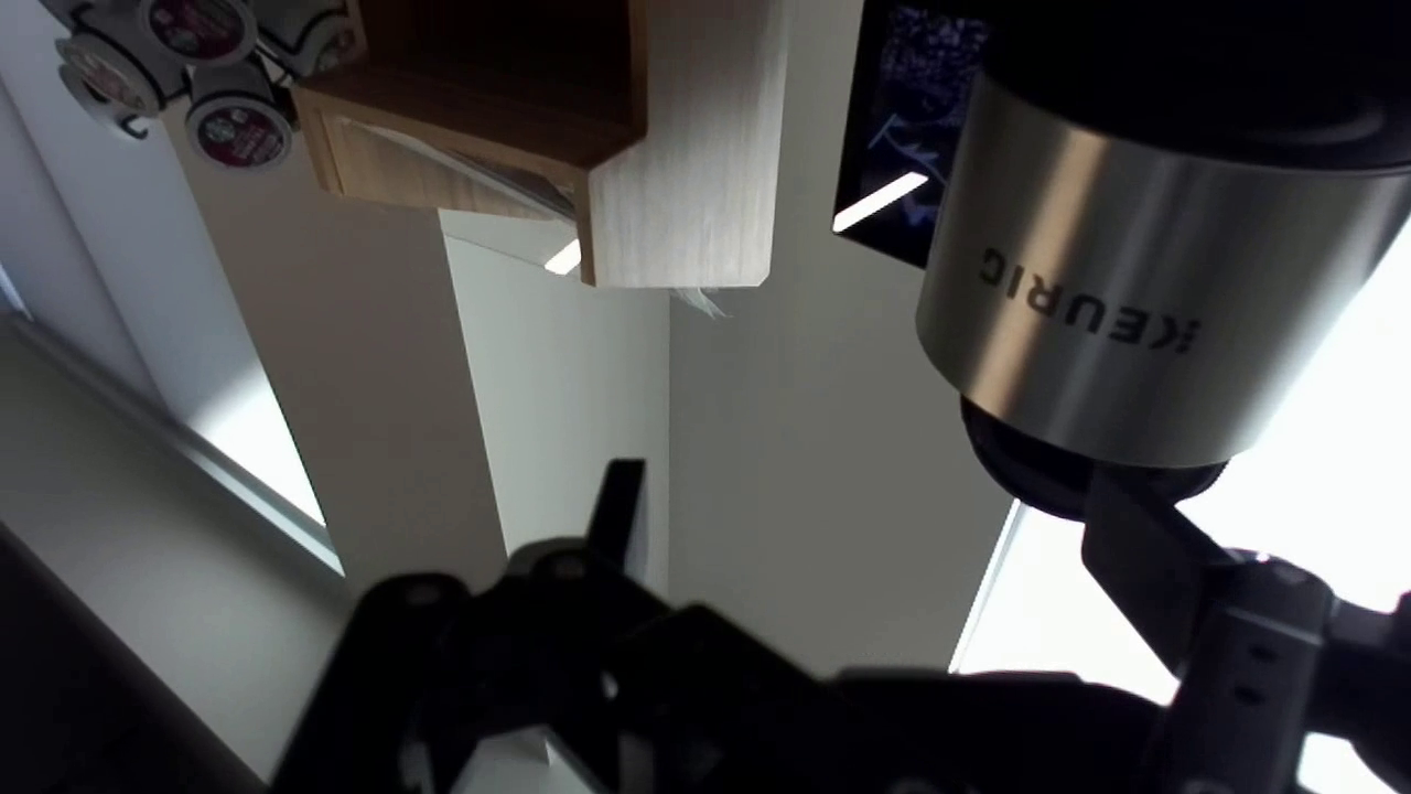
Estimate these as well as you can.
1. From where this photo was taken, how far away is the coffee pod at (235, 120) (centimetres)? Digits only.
44.6
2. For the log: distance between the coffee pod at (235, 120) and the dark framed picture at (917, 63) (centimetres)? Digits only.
36.5
